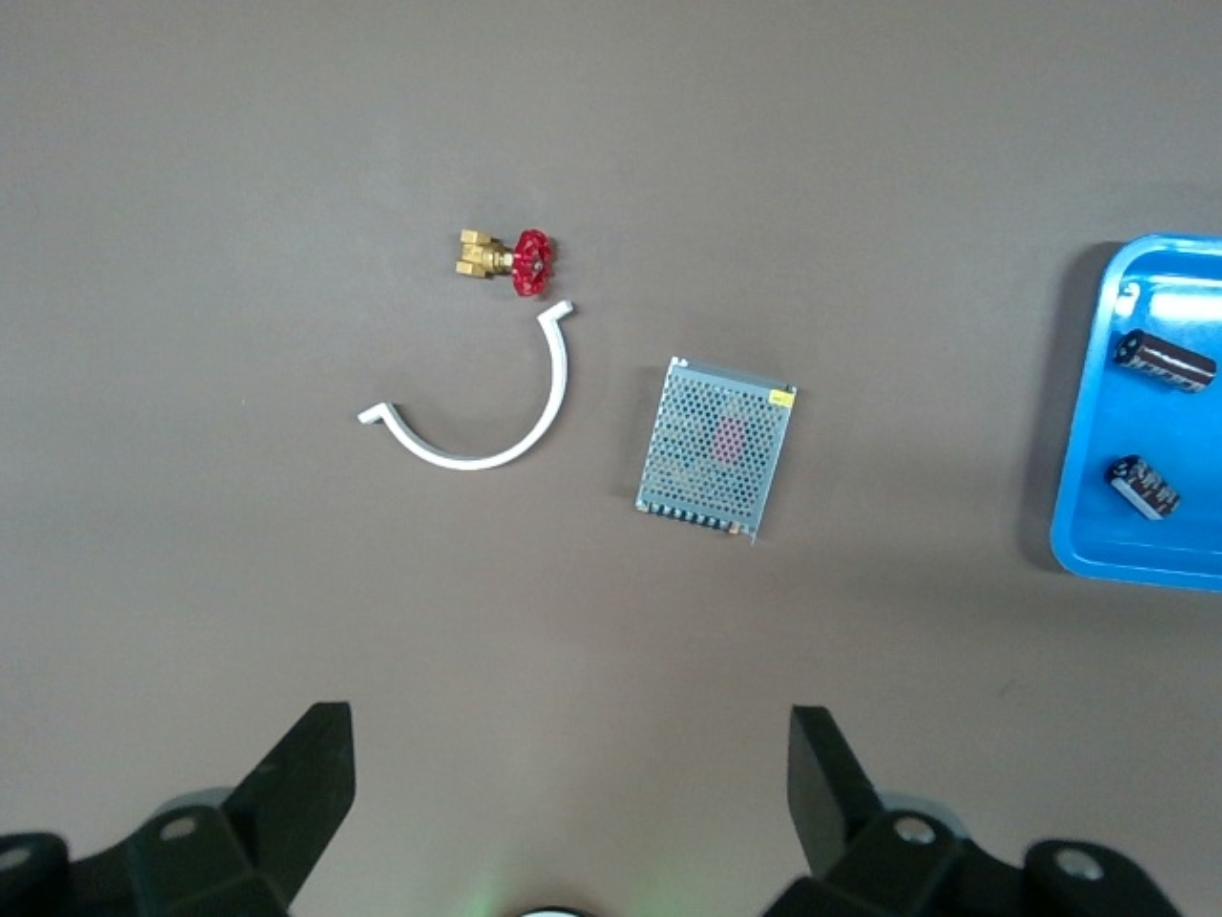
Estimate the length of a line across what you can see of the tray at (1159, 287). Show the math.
True size: about 26.3 cm
Opposite edges: (1137, 239), (1137, 581)
Size in the image = 581 - 239 = 342 px
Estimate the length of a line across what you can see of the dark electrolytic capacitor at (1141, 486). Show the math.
True size: about 5.5 cm
Opposite edges: (1116, 461), (1170, 515)
Size in the image = sqrt((1170 - 1116)^2 + (515 - 461)^2) = 76 px
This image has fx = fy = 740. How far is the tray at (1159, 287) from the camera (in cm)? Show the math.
Depth = focal length * true size / size in the image = 740 * 26.3 / 342 = 56.9 cm
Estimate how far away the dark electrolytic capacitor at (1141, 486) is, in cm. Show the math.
Depth = focal length * true size / size in the image = 740 * 5.5 / 76 = 53.6 cm
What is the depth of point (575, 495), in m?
0.633
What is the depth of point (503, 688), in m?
0.667
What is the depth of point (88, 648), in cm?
68.9
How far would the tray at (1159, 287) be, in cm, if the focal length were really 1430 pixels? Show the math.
Depth = focal length * true size / size in the image = 1430 * 26.3 / 342 = 110.0 cm
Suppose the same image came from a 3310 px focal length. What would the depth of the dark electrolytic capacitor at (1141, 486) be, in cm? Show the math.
Depth = focal length * true size / size in the image = 3310 * 5.5 / 76 = 239.5 cm
